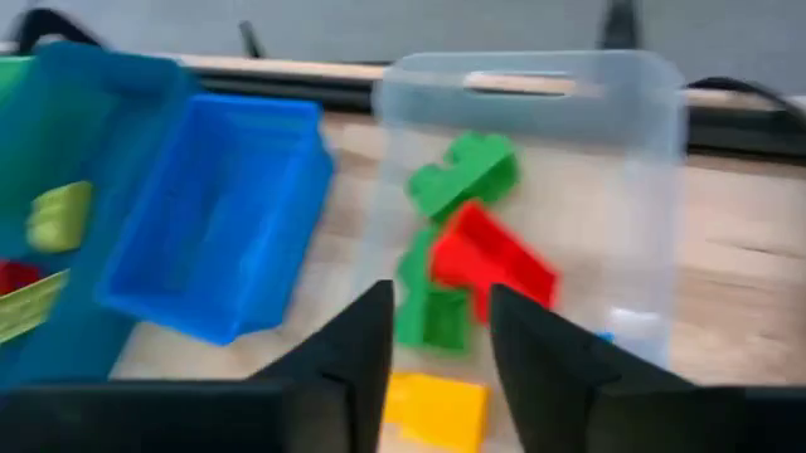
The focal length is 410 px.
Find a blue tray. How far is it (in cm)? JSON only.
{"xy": [199, 276], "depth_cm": 30.2}
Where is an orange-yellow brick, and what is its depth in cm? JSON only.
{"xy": [435, 408], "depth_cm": 19.2}
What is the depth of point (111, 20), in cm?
206.9
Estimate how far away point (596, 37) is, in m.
1.227
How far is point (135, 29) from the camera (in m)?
1.978
